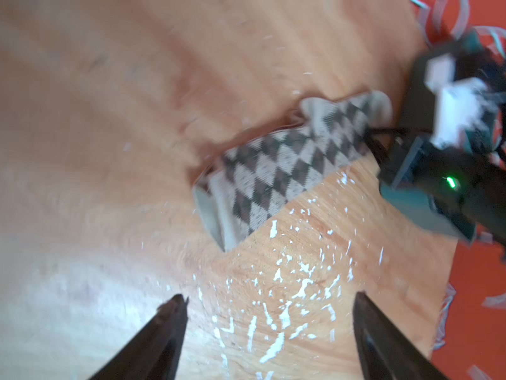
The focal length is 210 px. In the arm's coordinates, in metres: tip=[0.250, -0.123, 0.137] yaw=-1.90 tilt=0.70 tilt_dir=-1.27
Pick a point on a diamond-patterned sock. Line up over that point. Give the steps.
Diamond-patterned sock: at (263, 172)
Where the gripper would land: (188, 232)
Offset right in the picture ≈ 0.076 m
Offset up in the picture ≈ 0.052 m
Picture right, in the arm's axes = (cos(yaw), sin(yaw)) = (cos(-1.90), sin(-1.90)) = (-0.323, -0.946)
Picture up, in the arm's axes = (-sin(yaw), cos(yaw)) = (0.946, -0.323)
Move = offset right · picture right + offset up · picture up = 0.076 · (-0.323, -0.946) + 0.052 · (0.946, -0.323) = (0.025, -0.089) m
Target = tip + move = (0.250, -0.123) + (0.025, -0.089) = (0.275, -0.212) m
Length of the move = √(0.025² + (-0.089)²) = 0.092 m
Lined up before the move (within 0.02 m)? 0.092 ≥ 0.02, so no
